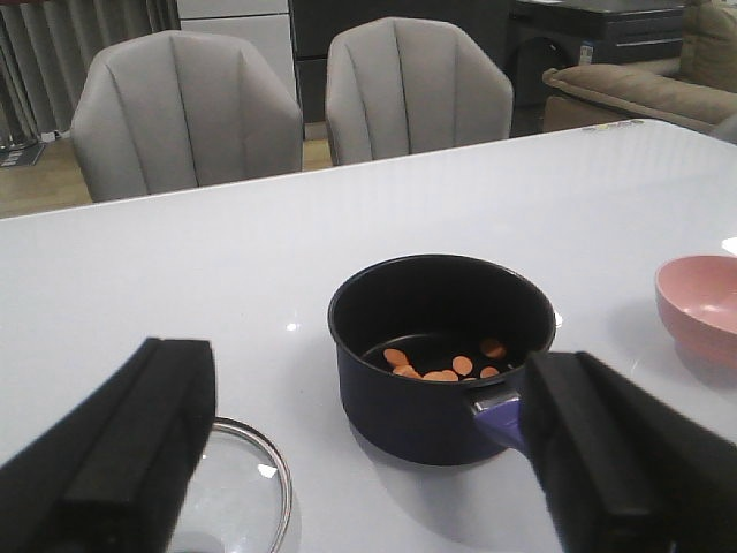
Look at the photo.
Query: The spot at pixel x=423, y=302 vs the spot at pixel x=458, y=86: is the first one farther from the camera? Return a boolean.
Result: false
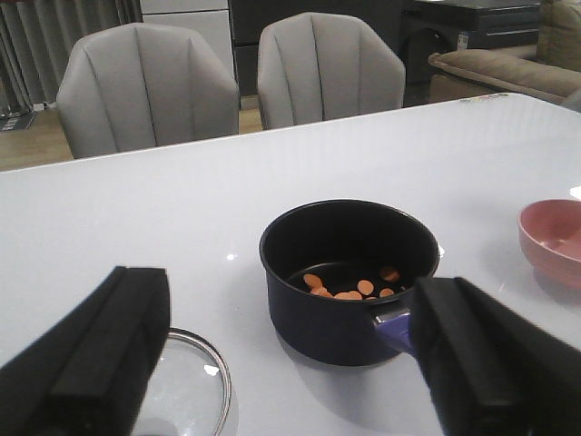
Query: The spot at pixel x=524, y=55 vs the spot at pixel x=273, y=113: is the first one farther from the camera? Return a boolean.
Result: true
